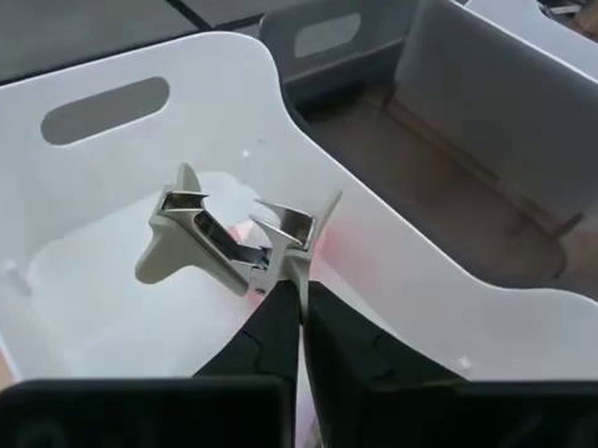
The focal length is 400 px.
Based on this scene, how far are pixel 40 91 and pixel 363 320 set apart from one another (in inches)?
5.33

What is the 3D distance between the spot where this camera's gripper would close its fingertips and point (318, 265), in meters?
0.10

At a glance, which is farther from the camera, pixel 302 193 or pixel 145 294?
pixel 302 193

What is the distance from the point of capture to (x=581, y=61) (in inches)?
12.97

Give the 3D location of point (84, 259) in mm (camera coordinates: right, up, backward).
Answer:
(-98, -16, -176)

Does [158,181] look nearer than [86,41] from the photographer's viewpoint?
Yes

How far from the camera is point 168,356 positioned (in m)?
0.16

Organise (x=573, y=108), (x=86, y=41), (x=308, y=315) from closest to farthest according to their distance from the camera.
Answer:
(x=308, y=315)
(x=573, y=108)
(x=86, y=41)

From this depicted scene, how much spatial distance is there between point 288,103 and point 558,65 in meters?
0.15

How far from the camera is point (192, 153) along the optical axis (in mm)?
208

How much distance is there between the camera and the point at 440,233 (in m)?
0.24

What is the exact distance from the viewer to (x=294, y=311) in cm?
8.6

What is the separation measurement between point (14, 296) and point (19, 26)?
6.505ft

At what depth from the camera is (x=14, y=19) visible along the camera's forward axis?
161.1 cm

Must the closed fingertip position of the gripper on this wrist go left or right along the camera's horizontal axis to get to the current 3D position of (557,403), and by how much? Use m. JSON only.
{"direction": "right", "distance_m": 0.022}

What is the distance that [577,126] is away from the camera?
0.23 metres

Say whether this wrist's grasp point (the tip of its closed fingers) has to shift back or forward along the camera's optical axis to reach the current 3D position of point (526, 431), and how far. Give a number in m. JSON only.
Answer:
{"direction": "back", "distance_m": 0.071}

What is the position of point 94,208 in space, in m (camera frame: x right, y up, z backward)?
(-0.097, 0.007, -0.184)

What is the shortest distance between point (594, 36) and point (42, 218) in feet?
1.72

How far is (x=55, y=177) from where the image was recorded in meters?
0.16

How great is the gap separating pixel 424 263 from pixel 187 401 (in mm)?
143

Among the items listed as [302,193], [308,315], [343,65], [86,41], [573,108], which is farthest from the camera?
[86,41]

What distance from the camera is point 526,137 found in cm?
25.8

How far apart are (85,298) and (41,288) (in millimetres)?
19

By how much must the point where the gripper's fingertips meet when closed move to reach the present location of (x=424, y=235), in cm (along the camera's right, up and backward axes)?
(4.7, 1.5, -5.1)

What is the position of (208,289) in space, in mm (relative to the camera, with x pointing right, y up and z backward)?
(-42, -30, -183)
